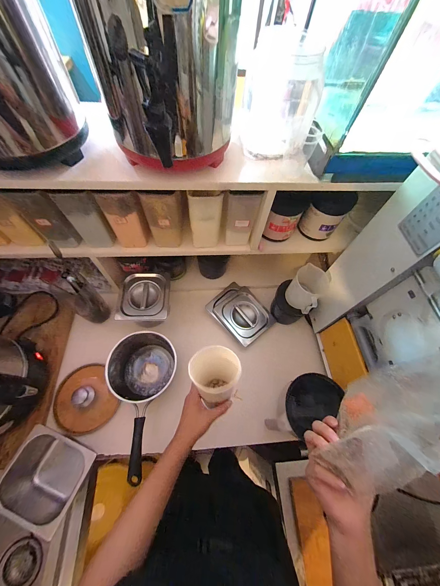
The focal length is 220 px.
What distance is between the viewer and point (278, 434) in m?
0.597

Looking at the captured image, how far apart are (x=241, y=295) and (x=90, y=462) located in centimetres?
60.6

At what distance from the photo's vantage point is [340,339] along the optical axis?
63.6cm

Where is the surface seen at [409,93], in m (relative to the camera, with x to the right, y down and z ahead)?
(0.513, -0.541, 0.590)

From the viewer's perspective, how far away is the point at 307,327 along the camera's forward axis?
78.0 cm

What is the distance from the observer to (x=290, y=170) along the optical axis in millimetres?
473

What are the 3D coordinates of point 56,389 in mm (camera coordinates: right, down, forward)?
(-489, 290, 653)

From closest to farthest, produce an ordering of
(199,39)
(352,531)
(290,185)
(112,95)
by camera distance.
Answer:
(352,531)
(199,39)
(112,95)
(290,185)

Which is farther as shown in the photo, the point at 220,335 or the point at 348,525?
the point at 220,335

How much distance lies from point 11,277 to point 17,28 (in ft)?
2.300

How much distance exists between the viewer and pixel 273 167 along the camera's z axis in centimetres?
47.6

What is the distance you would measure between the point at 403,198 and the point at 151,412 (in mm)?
790

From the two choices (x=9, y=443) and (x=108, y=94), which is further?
(x=9, y=443)

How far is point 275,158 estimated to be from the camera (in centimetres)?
48.9

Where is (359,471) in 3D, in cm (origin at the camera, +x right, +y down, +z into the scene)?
(17.8, 22.7, 27.7)

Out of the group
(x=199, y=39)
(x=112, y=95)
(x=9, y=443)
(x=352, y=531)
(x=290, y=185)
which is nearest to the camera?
(x=352, y=531)

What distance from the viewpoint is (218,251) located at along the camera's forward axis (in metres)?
0.671

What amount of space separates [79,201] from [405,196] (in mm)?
656

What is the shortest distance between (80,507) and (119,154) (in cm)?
85.0

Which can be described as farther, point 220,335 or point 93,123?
point 220,335

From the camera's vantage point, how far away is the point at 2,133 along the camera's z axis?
36.4 centimetres

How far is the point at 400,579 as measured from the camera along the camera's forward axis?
1.334 feet

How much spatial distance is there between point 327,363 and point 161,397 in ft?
1.747
